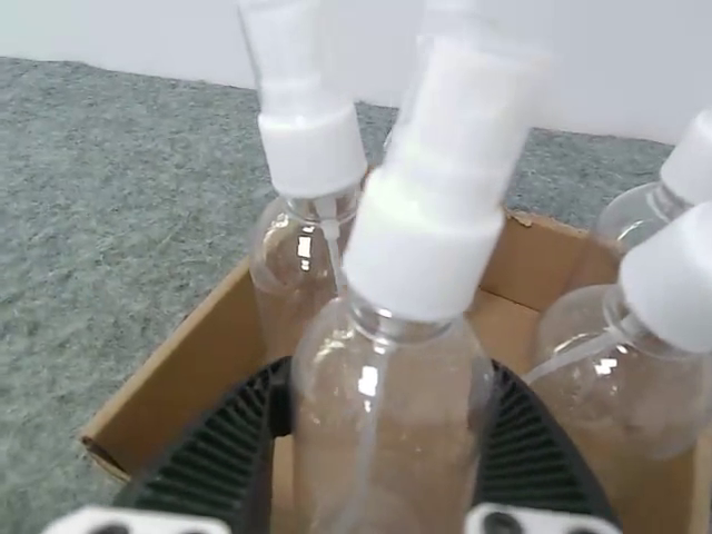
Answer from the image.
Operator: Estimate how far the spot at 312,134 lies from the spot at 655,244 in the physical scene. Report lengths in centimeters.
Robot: Looks like 7.8 centimeters.
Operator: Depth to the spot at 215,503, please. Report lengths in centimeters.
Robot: About 7.8 centimeters from the camera.
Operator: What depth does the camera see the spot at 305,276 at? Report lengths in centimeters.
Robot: Approximately 13.7 centimeters.
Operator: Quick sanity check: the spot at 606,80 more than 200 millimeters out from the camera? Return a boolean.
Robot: True
